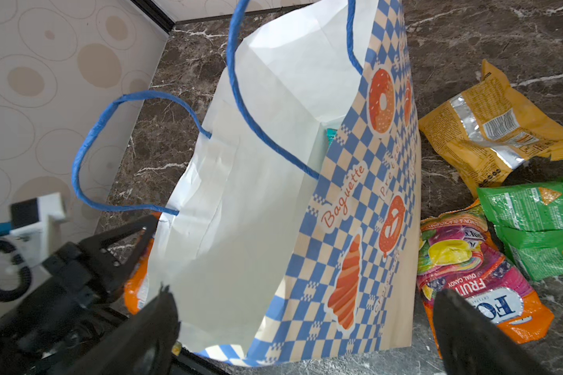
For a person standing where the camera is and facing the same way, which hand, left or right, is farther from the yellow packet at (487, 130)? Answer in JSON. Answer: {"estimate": "left"}
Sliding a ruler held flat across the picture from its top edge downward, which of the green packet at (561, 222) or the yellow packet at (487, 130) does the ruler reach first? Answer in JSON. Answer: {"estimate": "the yellow packet"}
